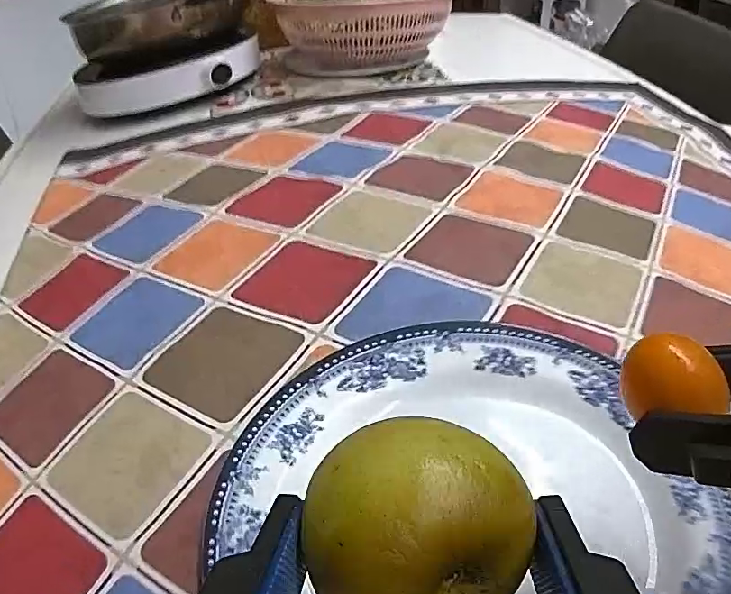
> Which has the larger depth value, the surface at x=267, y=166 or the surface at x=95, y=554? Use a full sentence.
For the surface at x=267, y=166 versus the surface at x=95, y=554, the deeper object is the surface at x=267, y=166.
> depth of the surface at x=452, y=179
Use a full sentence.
The distance between the lens and the surface at x=452, y=179 is 429 mm.
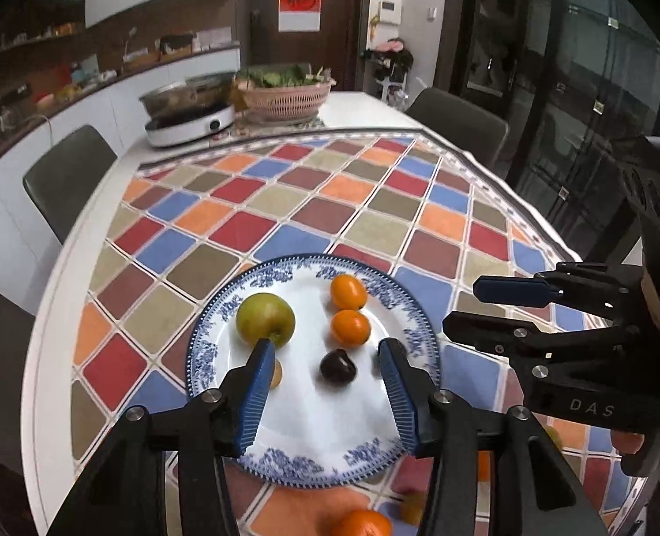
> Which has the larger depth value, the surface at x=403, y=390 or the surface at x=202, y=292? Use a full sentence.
For the surface at x=403, y=390 versus the surface at x=202, y=292, the deeper object is the surface at x=202, y=292.
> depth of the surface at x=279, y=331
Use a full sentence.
The distance between the lens and the surface at x=279, y=331 is 205 mm.
